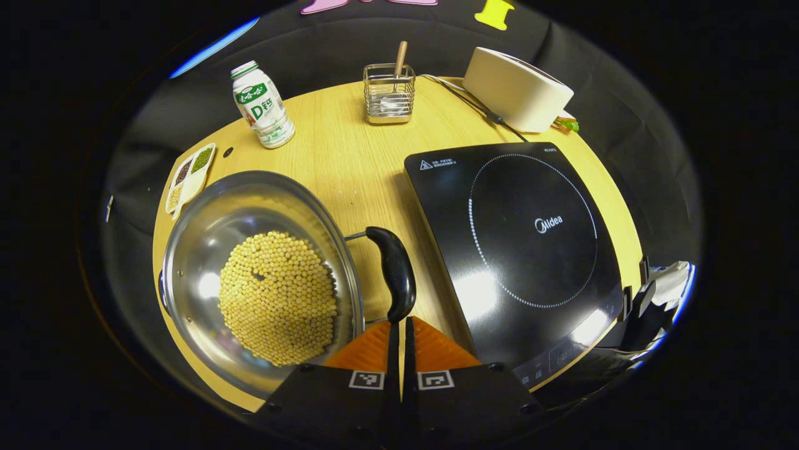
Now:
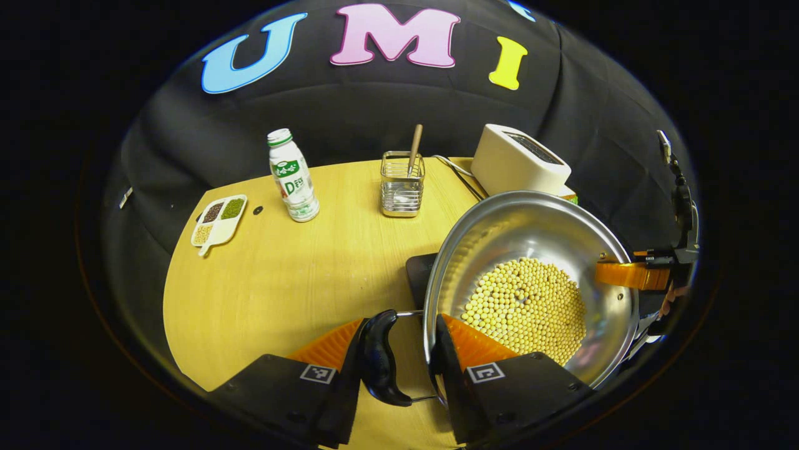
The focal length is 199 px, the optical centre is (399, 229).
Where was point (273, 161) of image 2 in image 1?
[237, 90]
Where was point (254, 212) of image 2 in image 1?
[225, 155]
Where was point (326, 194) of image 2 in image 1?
[301, 116]
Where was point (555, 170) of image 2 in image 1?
[557, 86]
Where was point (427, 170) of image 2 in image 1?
[415, 85]
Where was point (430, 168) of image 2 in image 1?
[418, 84]
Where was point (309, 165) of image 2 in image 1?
[281, 93]
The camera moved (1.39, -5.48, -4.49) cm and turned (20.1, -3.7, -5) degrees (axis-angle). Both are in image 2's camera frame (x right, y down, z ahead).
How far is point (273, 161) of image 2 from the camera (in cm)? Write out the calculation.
Same point in image 1: (237, 90)
Lens distortion: too large to triangulate
Depth by eye ≈ 25.2 cm
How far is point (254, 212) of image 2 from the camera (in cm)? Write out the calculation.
Same point in image 1: (225, 155)
Lens distortion: too large to triangulate
Depth by eye ≈ 37.6 cm
